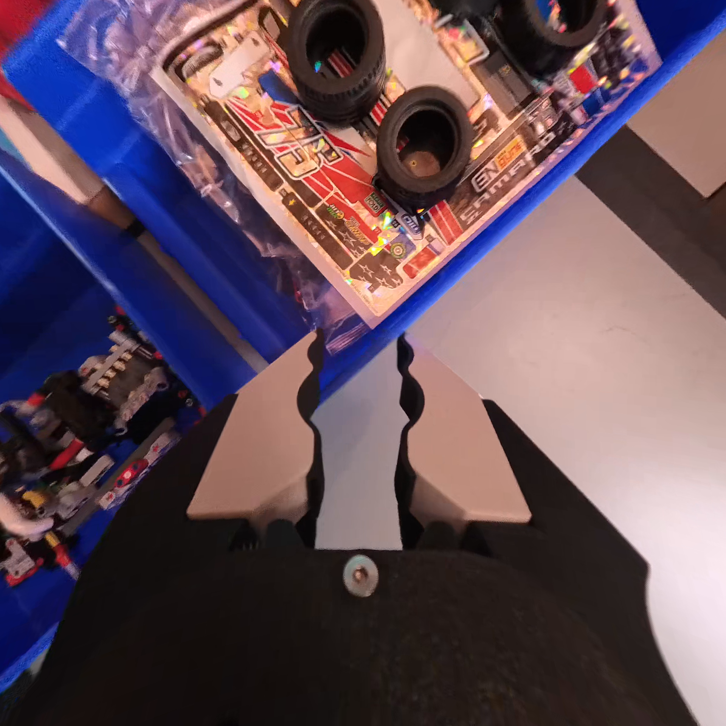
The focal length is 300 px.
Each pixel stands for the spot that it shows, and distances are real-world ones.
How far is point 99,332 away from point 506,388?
0.31 metres

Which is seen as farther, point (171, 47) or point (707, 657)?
point (707, 657)

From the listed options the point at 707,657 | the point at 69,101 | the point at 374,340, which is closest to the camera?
the point at 374,340

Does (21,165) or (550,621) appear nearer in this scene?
(550,621)

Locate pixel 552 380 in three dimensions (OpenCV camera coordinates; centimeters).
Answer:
(13.0, 1.2, 21.0)

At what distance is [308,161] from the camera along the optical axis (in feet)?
0.51

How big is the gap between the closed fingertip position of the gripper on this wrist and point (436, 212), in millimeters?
74

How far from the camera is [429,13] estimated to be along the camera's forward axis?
140 millimetres

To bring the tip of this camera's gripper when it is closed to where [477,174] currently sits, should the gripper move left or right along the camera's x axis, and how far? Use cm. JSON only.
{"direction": "right", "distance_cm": 5.7}

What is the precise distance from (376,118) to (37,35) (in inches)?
6.08

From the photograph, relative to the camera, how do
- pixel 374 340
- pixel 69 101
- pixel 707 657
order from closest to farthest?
pixel 374 340, pixel 69 101, pixel 707 657

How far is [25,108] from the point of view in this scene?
0.678ft

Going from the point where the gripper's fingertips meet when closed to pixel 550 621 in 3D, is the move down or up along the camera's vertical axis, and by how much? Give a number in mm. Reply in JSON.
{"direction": "down", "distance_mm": 52}

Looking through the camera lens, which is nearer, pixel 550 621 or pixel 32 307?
pixel 550 621

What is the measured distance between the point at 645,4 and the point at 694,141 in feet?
0.31

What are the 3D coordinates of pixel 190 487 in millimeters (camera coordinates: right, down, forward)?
(-38, 27, 67)

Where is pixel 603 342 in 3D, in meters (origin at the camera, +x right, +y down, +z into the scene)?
(0.163, -0.014, 0.207)

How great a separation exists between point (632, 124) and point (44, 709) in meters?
0.35

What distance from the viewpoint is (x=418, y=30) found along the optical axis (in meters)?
0.14

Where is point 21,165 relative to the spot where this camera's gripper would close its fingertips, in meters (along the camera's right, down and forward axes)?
(-0.176, -0.088, 0.004)

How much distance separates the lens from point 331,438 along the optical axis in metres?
0.22

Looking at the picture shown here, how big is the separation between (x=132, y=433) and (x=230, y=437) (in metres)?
0.18

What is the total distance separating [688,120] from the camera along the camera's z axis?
20.6 cm

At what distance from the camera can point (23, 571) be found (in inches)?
8.43

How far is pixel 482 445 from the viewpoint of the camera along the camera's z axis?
0.08 m

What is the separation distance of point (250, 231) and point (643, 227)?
0.26 metres

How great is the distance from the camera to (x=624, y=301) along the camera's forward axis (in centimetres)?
20.6
